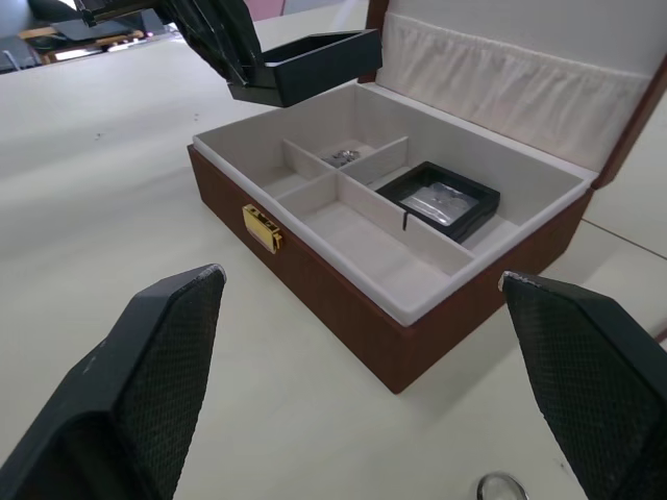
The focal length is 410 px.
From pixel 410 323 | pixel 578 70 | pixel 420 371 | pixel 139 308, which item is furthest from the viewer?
pixel 578 70

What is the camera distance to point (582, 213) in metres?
0.268

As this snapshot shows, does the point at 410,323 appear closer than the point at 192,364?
No

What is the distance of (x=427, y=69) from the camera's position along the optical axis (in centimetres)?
34.2

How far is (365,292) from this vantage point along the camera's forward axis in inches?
7.72

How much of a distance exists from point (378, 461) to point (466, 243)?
162 mm

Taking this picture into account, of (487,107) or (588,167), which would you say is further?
(487,107)

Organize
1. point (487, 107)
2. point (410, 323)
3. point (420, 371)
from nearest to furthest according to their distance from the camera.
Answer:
point (410, 323) → point (420, 371) → point (487, 107)

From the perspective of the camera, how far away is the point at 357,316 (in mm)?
207

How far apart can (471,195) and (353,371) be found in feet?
0.561

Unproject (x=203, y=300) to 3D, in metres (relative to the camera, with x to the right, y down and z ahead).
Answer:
(-0.027, 0.011, 0.086)

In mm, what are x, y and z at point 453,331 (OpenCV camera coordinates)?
(65, 44, 218)

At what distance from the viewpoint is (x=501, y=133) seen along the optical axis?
0.310 m

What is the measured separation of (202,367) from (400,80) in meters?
0.344

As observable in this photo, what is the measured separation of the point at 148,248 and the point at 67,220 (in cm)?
8.5

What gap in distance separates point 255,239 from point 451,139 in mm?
174

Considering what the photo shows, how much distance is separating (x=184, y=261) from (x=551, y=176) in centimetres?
25.5

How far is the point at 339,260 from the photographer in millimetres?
203

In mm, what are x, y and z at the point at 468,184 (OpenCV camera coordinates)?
(105, -50, 313)

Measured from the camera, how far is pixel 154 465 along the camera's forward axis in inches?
2.52

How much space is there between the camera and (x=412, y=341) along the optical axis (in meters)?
0.188

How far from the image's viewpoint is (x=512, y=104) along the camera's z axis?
0.297 meters
